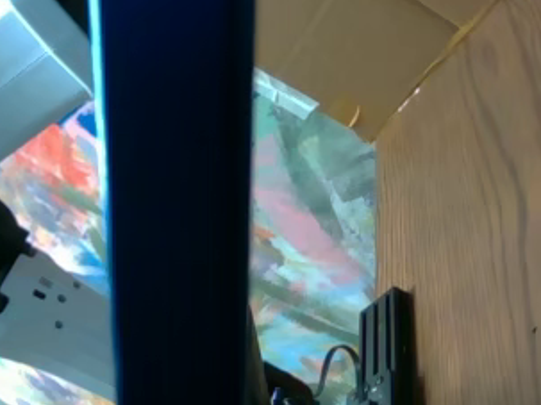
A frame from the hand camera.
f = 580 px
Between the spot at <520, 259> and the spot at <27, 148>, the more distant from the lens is the spot at <27, 148>.
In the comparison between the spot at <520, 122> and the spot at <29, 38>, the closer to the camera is the spot at <29, 38>.
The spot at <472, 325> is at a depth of 50.4 cm.
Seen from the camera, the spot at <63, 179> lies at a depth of 109.8 cm.
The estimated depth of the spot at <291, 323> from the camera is 129.9 cm.
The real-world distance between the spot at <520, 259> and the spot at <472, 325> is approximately 6.9 cm.
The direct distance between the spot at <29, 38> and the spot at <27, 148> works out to 91.4 cm.
